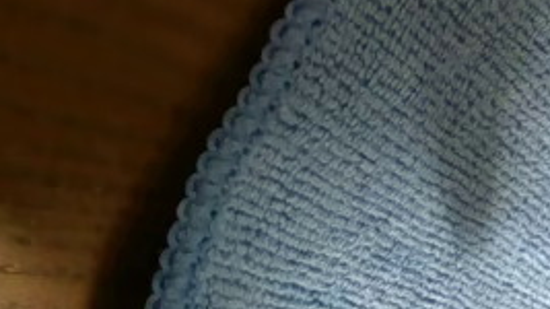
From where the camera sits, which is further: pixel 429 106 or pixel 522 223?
pixel 522 223

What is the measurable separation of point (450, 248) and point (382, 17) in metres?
0.046

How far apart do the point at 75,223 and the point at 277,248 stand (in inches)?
1.09

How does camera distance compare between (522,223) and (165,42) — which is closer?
(165,42)

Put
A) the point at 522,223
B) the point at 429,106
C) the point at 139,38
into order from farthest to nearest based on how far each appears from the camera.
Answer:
1. the point at 522,223
2. the point at 429,106
3. the point at 139,38

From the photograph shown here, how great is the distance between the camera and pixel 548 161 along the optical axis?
11.7cm

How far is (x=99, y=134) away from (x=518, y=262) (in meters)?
0.085

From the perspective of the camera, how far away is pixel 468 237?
11.5cm

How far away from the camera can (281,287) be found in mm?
96

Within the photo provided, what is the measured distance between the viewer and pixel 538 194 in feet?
0.393

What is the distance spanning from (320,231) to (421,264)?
2.5cm

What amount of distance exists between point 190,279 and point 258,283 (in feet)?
0.036

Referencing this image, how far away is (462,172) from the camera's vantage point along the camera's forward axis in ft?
0.353

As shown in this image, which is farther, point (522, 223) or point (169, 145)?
point (522, 223)

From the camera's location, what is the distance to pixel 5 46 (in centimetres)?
6.9

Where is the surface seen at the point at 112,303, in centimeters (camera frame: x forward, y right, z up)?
(8.8, -2.2, -2.0)

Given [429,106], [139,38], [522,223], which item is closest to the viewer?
[139,38]

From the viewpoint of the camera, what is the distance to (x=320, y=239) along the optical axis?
0.318ft

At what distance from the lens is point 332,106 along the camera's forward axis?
89 millimetres

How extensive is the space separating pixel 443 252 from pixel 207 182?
0.049 m

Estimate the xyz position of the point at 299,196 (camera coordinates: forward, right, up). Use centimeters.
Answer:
(9.2, 0.3, -0.6)

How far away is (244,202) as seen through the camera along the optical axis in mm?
87

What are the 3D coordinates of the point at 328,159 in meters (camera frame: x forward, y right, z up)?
(0.092, 0.007, -0.001)
